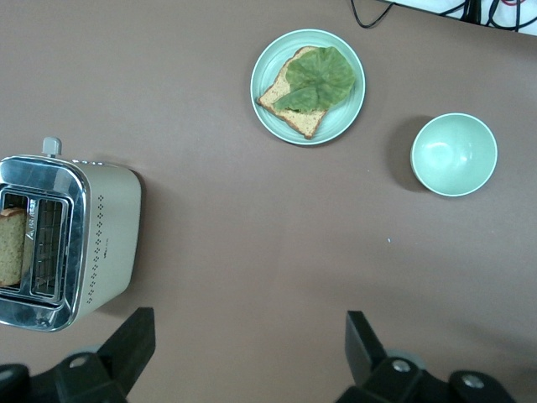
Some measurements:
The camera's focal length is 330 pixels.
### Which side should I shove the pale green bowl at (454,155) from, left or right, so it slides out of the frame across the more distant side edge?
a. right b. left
a

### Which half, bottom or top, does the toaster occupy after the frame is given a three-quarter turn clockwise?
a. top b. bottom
b

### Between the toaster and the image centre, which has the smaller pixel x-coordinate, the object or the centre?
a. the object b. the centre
a

